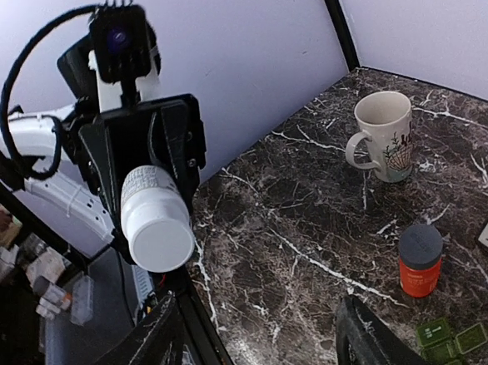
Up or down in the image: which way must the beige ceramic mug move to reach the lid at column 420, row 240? Down.
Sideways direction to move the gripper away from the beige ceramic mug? Left.
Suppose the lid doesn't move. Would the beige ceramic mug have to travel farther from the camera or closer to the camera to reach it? Closer.
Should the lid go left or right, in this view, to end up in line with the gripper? Left.
